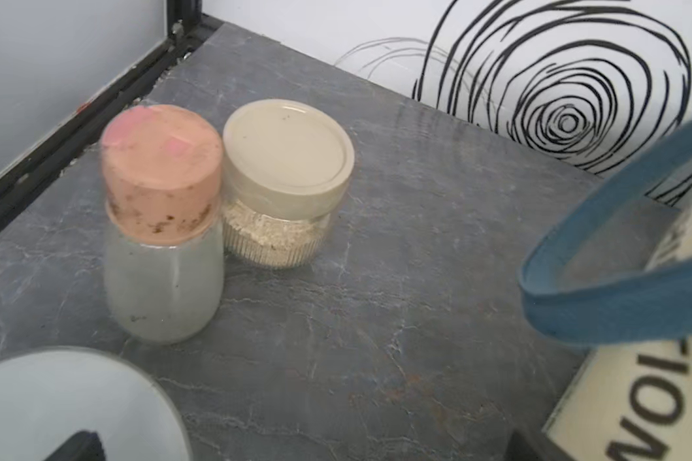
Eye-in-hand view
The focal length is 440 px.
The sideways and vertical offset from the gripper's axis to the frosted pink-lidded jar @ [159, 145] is 57 mm left and 28 mm up.
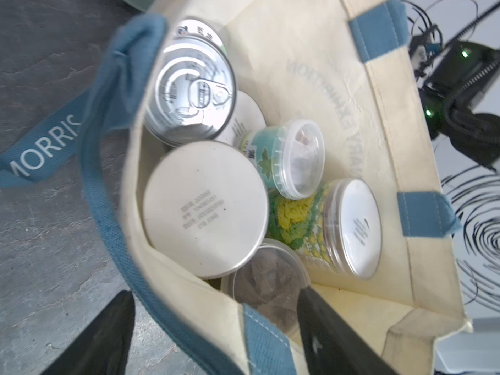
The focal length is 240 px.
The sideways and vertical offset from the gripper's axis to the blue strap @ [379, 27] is 134 mm right and 93 mm up.
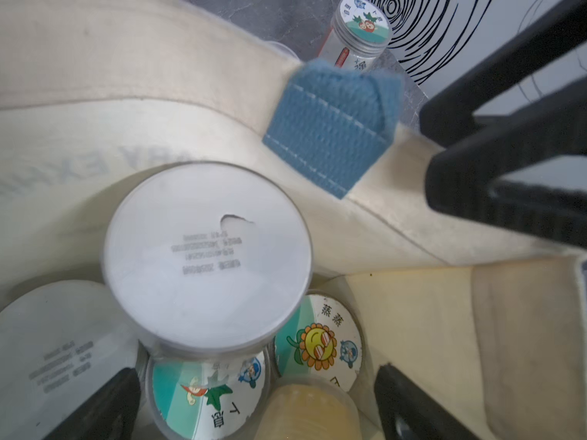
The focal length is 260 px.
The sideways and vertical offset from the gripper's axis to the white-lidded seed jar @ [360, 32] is 137 mm right and 155 mm up.
